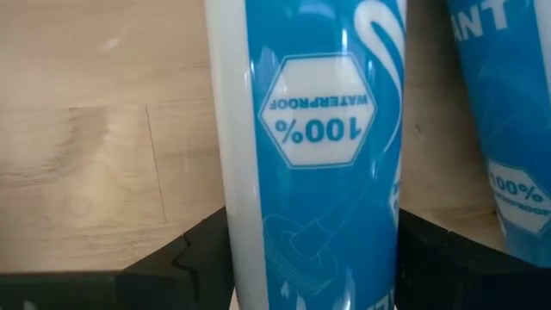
Let me know the depth of point (418, 257).
~7.3 cm
Given 7 cm, is point (425, 139) nearer the camera than that? True or false?
False
Depth reading at point (423, 214)?
~10.7 cm
farther from camera: point (10, 172) than point (523, 126)? True or false?
True
what is distance between point (418, 257) and point (23, 238)
~15.1 cm
Do you think point (430, 286) or point (23, 238) is closer to the camera?
Point (430, 286)
